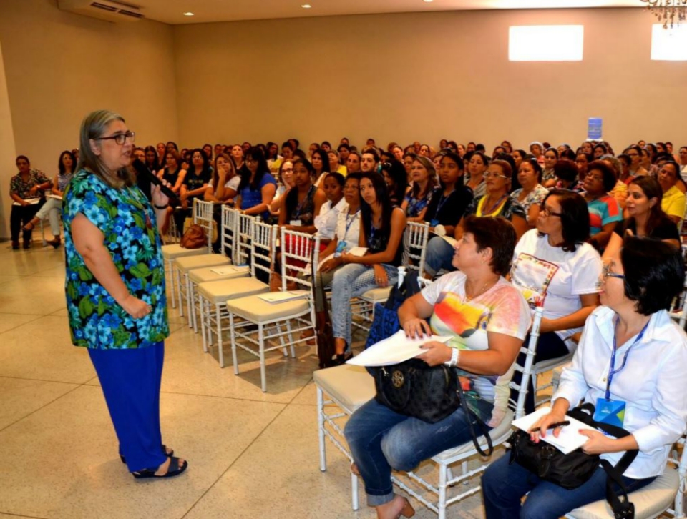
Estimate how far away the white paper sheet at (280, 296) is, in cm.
370.5
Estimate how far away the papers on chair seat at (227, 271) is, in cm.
442.6
